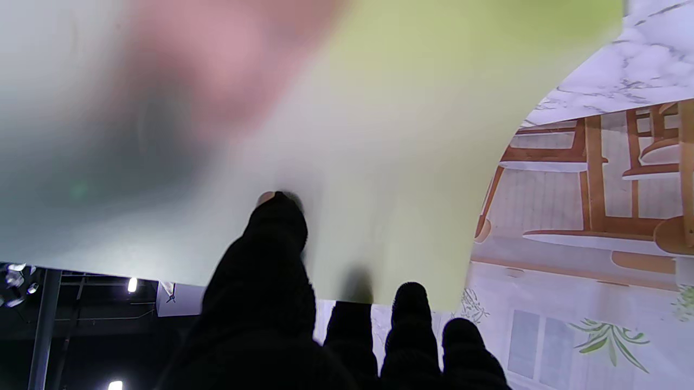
Work out how far point (24, 350) is from the camera's viewpoint. Report lengths in cm. A rough figure will do.
Answer:
318 cm or so.
Point (501, 162) and point (100, 338): which one is nearer to the camera?
Answer:
Point (501, 162) is in front.
Could you estimate how far point (639, 88) is from the camera? Report lengths in cm. A rough figure will do.
Answer:
Estimated at 25 cm.
